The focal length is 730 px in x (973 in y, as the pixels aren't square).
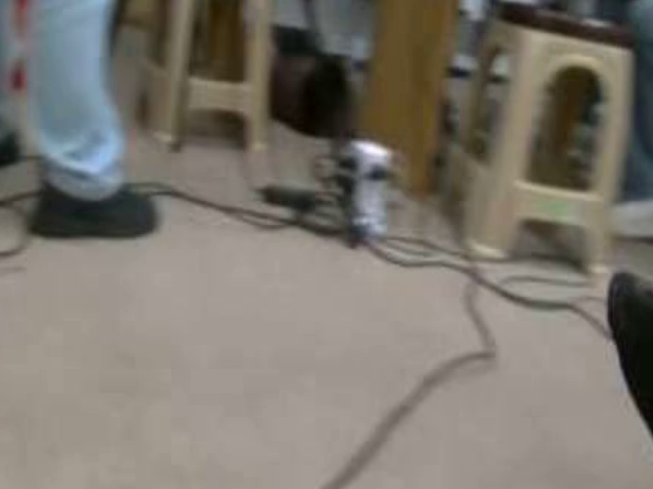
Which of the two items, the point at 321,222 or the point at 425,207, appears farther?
the point at 425,207

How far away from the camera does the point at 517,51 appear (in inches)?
70.64

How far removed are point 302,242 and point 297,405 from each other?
0.621 m

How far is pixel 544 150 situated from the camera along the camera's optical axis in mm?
2146

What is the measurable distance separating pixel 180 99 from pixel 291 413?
1.213 m

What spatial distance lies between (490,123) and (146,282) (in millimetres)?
1087

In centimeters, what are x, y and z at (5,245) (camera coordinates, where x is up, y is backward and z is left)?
(0.0, -133.9, 61.2)

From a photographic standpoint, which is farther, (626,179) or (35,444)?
(626,179)

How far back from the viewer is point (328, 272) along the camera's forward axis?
159.0 centimetres

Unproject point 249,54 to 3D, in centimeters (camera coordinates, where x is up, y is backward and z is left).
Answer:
(43.2, -225.3, 23.9)

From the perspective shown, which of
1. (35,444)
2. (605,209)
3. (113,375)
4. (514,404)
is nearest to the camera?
(35,444)

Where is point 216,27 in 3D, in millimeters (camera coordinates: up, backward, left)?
(509, -2311, 349)

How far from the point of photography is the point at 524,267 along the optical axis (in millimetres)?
1887

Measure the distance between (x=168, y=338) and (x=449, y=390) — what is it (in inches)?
18.73

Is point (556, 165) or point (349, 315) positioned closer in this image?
point (349, 315)

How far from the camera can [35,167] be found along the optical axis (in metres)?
1.757

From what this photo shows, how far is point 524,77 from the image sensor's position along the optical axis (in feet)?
5.846

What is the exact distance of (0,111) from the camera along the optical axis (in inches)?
63.52

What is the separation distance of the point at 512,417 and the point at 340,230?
2.300 feet

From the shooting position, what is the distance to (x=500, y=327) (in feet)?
5.038

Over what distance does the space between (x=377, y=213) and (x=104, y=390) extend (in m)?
0.954

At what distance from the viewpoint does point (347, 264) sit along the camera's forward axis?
1649 millimetres

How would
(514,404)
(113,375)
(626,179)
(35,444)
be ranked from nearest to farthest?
1. (35,444)
2. (113,375)
3. (514,404)
4. (626,179)
